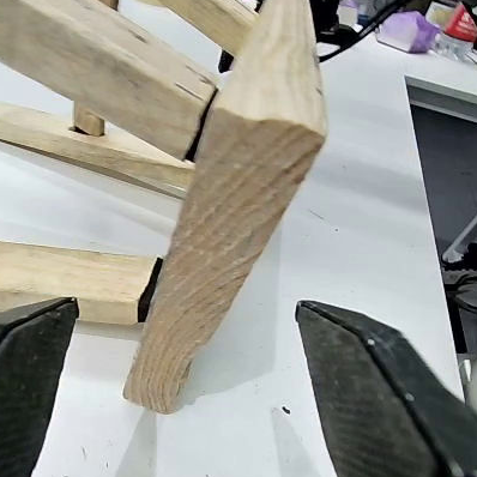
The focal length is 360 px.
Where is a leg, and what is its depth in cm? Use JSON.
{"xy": [263, 138], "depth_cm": 7.6}
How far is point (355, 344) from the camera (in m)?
0.070
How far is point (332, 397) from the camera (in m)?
0.081
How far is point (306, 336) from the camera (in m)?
0.095
